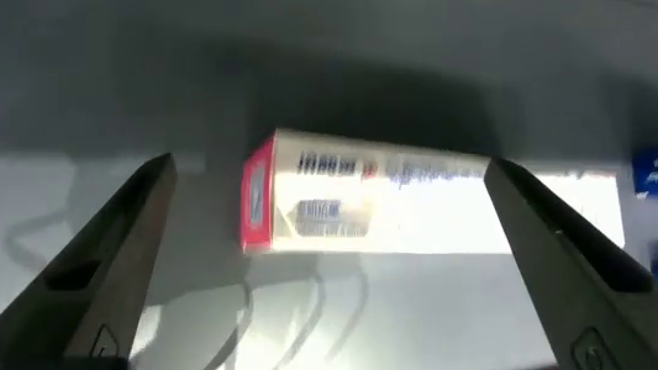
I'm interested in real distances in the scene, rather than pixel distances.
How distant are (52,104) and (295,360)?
0.168 metres

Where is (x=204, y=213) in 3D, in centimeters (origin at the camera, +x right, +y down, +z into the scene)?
(-6.1, 1.4, 19.8)

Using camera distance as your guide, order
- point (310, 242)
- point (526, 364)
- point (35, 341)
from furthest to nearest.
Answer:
1. point (526, 364)
2. point (310, 242)
3. point (35, 341)

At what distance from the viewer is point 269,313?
20.2 centimetres

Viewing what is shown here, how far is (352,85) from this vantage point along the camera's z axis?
9.74 inches

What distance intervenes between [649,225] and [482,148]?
0.532ft

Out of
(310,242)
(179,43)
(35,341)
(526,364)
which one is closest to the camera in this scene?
(35,341)

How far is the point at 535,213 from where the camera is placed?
0.105 meters

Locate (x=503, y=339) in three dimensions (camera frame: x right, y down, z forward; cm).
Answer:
(10.6, 9.5, 25.6)

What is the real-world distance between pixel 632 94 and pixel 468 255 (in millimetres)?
222

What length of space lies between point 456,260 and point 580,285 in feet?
0.549

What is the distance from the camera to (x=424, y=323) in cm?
23.5

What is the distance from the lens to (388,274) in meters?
0.231

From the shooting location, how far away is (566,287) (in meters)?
0.093

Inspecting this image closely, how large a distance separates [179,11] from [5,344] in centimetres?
19.0

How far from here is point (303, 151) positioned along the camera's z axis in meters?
0.160

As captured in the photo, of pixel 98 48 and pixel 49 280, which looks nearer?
pixel 49 280

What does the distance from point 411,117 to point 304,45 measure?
8.0 centimetres

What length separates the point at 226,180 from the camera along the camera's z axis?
20.5cm

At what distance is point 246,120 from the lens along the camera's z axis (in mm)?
215

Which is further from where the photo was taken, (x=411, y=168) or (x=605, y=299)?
(x=411, y=168)

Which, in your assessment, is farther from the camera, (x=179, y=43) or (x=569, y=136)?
(x=569, y=136)

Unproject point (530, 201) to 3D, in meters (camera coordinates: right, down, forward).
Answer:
(0.052, 0.004, 0.108)
